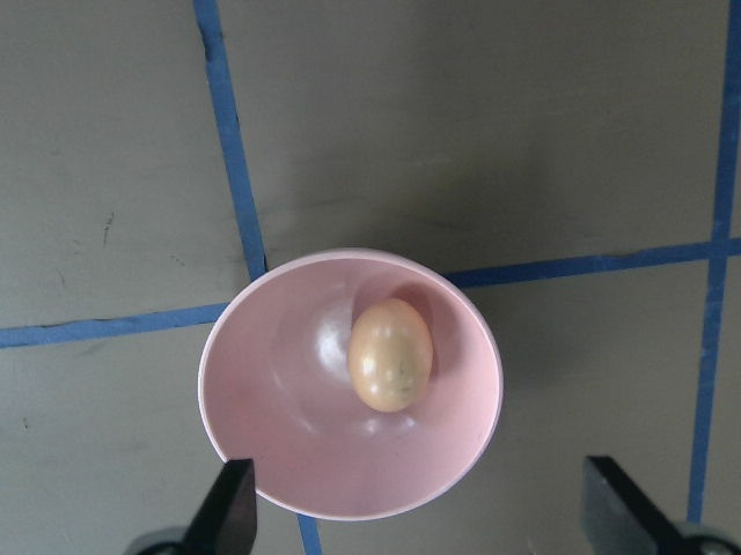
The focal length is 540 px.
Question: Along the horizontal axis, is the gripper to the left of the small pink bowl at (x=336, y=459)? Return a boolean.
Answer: false

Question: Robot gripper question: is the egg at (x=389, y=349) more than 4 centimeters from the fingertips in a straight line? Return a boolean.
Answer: true

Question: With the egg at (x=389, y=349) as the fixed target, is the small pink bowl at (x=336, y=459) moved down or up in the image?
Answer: up

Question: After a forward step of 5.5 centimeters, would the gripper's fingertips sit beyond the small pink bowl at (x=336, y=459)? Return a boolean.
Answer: false

